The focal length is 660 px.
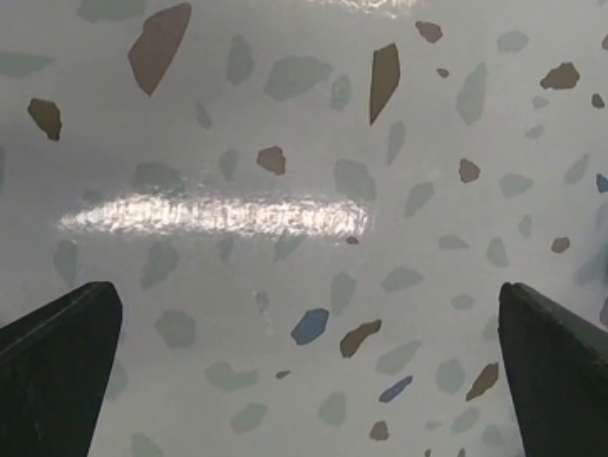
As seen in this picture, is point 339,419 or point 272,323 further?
point 339,419

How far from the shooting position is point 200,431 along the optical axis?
0.780ft

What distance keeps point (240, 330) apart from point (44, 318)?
0.112 metres

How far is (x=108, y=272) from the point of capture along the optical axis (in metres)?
0.203

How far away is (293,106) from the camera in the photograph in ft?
0.676

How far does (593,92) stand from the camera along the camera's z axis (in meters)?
0.252

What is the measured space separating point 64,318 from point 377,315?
0.147m

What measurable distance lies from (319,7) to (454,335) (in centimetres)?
14.6

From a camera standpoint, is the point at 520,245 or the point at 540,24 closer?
the point at 540,24

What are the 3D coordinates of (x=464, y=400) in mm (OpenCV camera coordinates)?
(71, 75, 287)

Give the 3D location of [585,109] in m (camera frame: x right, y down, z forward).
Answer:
(0.114, -0.048, 0.254)

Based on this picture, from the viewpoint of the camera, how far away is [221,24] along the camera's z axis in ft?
0.616

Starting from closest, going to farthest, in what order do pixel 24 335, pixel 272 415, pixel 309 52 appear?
pixel 24 335 < pixel 309 52 < pixel 272 415

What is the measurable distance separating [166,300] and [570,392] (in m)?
0.140

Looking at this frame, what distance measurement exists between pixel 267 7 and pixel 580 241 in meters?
0.175

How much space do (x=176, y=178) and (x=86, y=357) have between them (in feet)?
0.259

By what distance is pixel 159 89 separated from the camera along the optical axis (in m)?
0.189

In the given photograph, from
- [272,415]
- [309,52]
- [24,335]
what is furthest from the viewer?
[272,415]

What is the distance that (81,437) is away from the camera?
13.1 cm

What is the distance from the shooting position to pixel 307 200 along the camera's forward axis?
0.220 meters

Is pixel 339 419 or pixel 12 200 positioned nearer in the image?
pixel 12 200

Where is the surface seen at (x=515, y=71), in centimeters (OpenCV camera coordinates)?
(7.8, -5.8, 23.4)

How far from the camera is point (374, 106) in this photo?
0.712 feet
